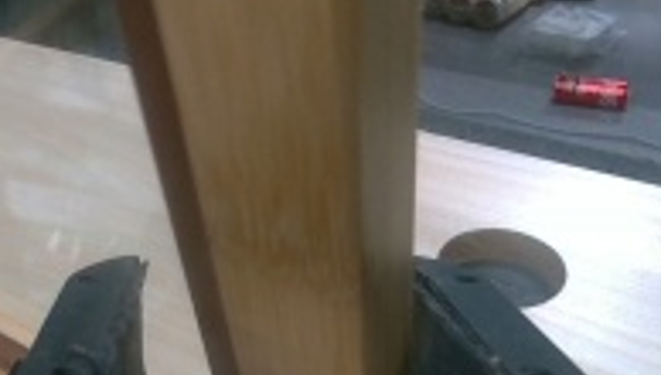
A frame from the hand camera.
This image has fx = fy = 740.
Which is the more faraway one, the spot at pixel 274,342 or the spot at pixel 502,236? Return JSON.

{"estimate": "spot at pixel 502,236"}

Straight-line distance, the spot at pixel 574,325 to the spot at pixel 540,127 in cm? Return JSON.

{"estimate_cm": 132.3}

Looking from the camera, how much further away is the spot at pixel 574,325 than the spot at pixel 318,32 in cm? Return JSON.

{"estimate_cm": 23.1}

hey which is further back, the spot at pixel 601,315 or the spot at pixel 540,127
Return JSON.

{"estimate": "spot at pixel 540,127"}

Can you tell how far the spot at pixel 615,97 is from the camera in cm? Return JSON.

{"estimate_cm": 159.2}

What distance separates the spot at pixel 502,236 from the spot at pixel 318,32 in cm? Return JSON.

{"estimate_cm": 28.7}

The spot at pixel 274,342 from the spot at pixel 601,315, distance in cm? Return JSON.

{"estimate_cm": 24.0}

